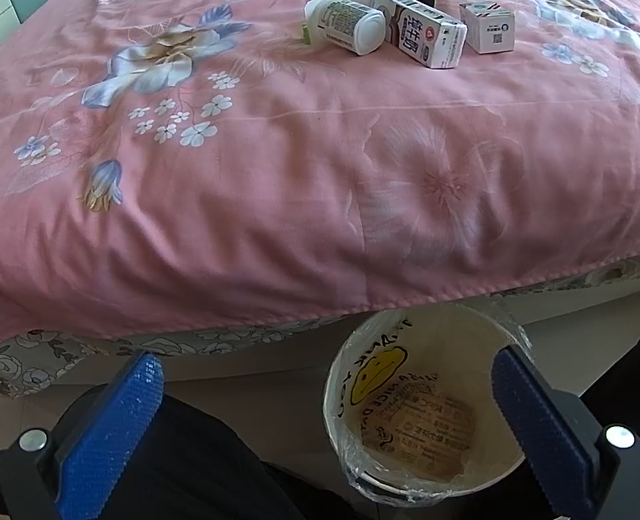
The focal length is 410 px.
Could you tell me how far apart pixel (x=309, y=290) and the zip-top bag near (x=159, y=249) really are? The camera can't see the zip-top bag from here.
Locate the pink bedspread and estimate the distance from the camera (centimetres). (x=325, y=142), 30.8cm
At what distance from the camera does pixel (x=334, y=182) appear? 30.6cm
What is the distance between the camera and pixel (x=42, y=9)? 91.1cm
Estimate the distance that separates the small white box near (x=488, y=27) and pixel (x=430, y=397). 58.2cm
